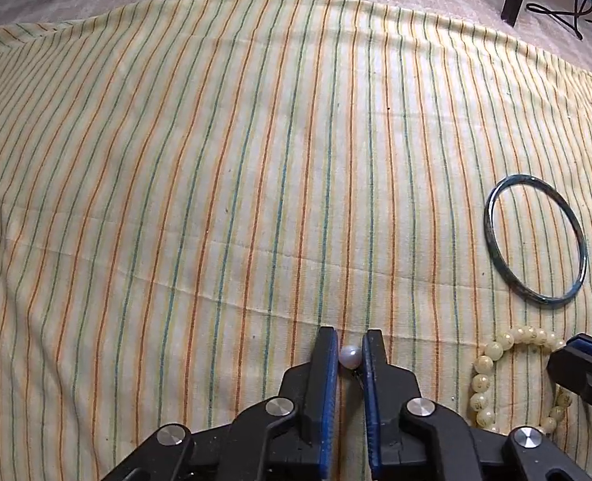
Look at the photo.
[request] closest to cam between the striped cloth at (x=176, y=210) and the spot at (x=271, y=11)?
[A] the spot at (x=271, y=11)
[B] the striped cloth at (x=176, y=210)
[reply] B
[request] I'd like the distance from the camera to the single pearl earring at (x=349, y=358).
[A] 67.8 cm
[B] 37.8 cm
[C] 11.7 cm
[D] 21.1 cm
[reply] C
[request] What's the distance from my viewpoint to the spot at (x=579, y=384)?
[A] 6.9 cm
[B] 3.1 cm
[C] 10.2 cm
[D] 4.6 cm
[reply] C
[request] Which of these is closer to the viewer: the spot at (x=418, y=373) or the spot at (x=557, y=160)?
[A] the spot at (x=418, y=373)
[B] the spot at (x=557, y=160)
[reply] A
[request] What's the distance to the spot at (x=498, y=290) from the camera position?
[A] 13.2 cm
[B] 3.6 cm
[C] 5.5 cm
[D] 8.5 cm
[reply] A
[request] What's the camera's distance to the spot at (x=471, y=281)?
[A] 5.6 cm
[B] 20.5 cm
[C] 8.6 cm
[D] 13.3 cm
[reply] D
